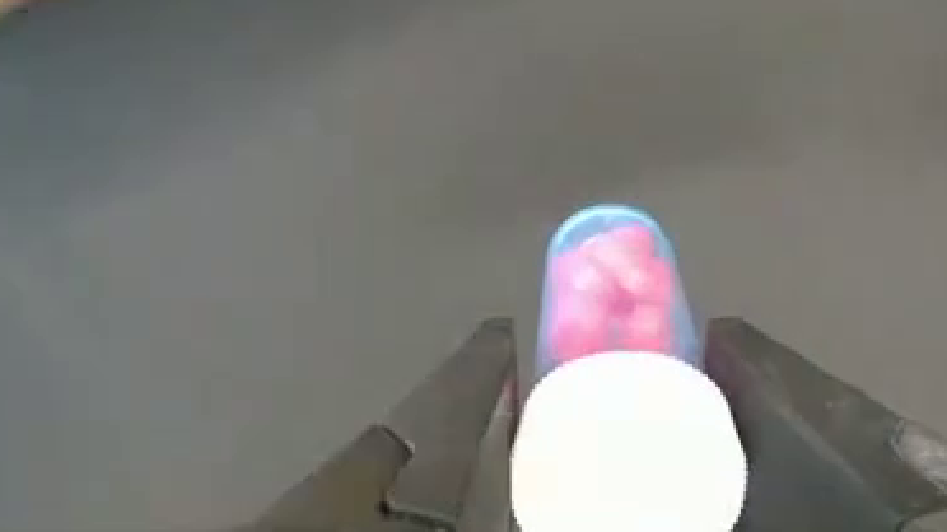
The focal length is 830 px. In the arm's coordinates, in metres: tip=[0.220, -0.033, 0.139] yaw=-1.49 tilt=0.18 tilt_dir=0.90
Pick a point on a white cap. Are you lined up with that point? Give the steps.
White cap: at (627, 451)
Spot straight below the gripper: (634, 362)
Offset right in the image ≈ 0.000 m
Offset up in the image ≈ 0.002 m
Image right, in the arm's axes = (cos(yaw), sin(yaw)) = (cos(-1.49), sin(-1.49)) = (0.081, -0.997)
Image up, in the arm's axes = (-sin(yaw), cos(yaw)) = (0.997, 0.081)
Move = offset right · image right + offset up · image up = 0.000 · (0.081, -0.997) + 0.002 · (0.997, 0.081) = (0.002, 0.000) m
New position = tip + move = (0.220, -0.033) + (0.002, 0.000) = (0.222, -0.033) m
Length of the move = √(0.002² + 0.000²) = 0.002 m
Lined up (within 0.02 m)? 0.002 < 0.02, so yes
